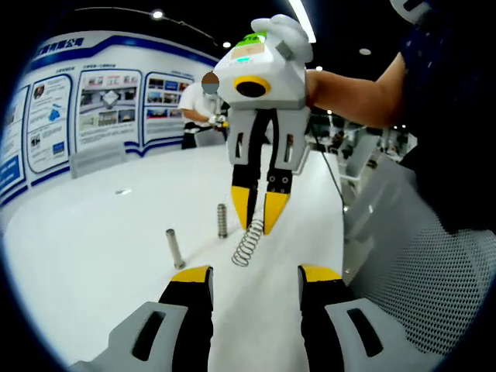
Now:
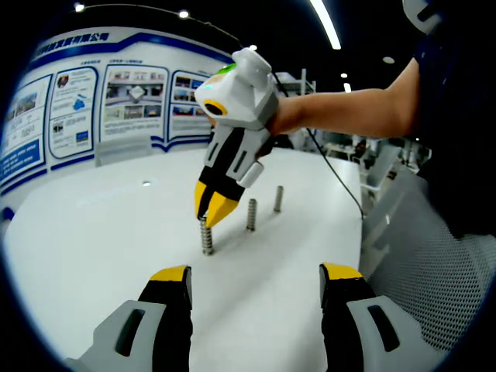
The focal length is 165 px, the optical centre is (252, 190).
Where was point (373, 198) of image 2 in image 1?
[353, 189]
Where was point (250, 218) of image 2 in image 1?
[221, 224]
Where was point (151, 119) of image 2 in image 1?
[125, 124]
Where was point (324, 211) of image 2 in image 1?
[302, 208]
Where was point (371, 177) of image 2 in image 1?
[350, 167]
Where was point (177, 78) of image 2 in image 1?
[151, 80]
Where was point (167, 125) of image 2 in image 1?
[142, 129]
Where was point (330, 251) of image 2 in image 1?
[310, 252]
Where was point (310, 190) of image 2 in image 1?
hidden
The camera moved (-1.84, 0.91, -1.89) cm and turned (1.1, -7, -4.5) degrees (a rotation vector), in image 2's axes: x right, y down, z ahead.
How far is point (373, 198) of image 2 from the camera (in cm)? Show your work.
Match in image 1: (353, 189)
Lens distortion: too large to triangulate
Depth ≈ 94.4 cm
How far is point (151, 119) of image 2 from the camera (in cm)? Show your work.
Match in image 1: (125, 124)
Lens distortion: too large to triangulate
Depth ≈ 176.3 cm
